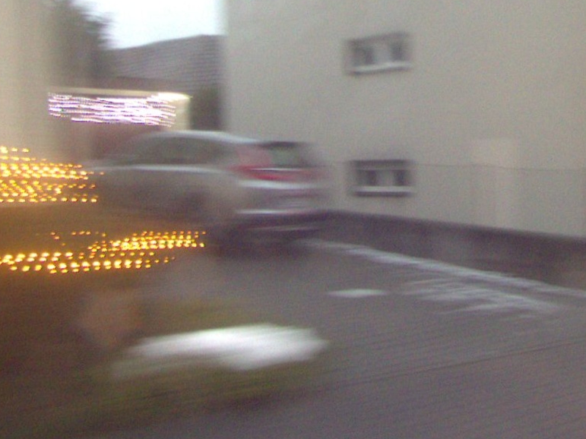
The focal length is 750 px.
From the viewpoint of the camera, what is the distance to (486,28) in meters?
15.2

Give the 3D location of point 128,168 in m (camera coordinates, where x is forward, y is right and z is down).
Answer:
(11.51, -2.43, -0.75)

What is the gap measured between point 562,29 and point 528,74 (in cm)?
108

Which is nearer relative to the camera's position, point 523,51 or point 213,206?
point 213,206

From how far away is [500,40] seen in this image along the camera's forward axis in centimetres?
1502

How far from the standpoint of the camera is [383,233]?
1145 centimetres

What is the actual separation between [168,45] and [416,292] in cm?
4078

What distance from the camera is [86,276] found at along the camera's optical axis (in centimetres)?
416

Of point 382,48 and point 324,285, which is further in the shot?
point 382,48

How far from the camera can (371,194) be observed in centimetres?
1794

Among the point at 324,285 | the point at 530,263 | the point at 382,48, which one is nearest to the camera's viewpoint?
the point at 324,285

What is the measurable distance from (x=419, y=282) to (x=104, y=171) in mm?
5615

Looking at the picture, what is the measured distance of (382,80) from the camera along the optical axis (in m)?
17.4

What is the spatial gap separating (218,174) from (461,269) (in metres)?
3.49

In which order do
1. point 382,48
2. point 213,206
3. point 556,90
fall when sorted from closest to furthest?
point 213,206
point 556,90
point 382,48

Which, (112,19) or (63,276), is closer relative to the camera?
(63,276)

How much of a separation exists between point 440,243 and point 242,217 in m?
2.83

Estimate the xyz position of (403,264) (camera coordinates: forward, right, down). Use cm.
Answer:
(1012, 152, 58)

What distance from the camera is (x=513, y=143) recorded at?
49.2 ft

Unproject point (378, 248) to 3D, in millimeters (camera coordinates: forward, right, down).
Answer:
(11489, 1338, 427)

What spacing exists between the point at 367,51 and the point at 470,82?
3625 millimetres

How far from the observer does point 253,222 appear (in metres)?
9.87

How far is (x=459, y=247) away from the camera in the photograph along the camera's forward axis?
33.8 ft
